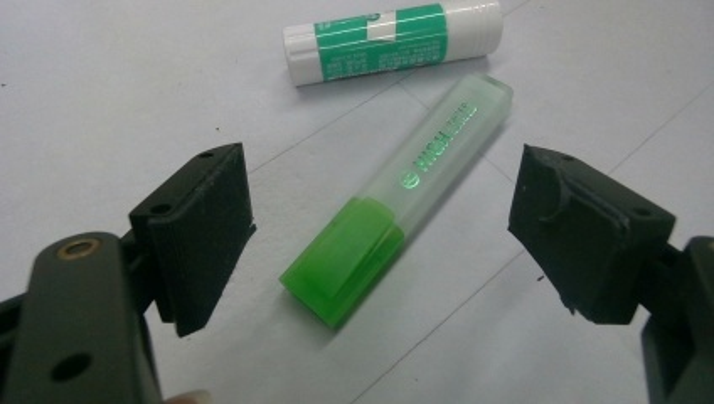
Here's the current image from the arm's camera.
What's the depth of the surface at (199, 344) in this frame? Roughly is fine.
approximately 5 inches
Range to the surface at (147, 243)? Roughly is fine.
approximately 3 inches
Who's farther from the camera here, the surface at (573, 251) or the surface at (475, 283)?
the surface at (475, 283)
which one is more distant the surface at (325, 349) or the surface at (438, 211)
the surface at (438, 211)
